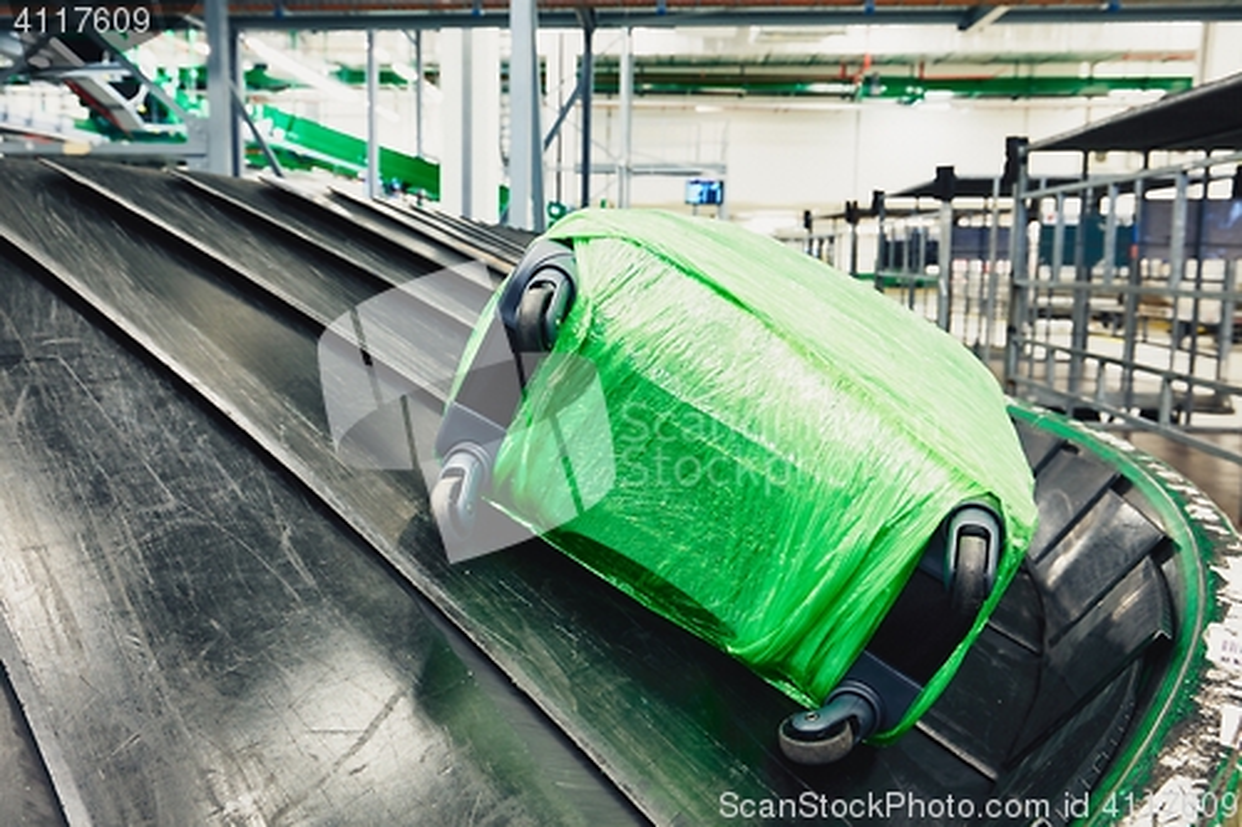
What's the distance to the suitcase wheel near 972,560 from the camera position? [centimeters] Roughly 91 centimeters from the viewpoint.
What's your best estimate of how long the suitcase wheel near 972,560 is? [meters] Probably 0.08 meters.
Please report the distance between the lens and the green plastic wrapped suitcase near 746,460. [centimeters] About 100 centimeters.
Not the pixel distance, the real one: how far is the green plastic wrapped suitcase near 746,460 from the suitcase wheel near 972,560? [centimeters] About 18 centimeters.
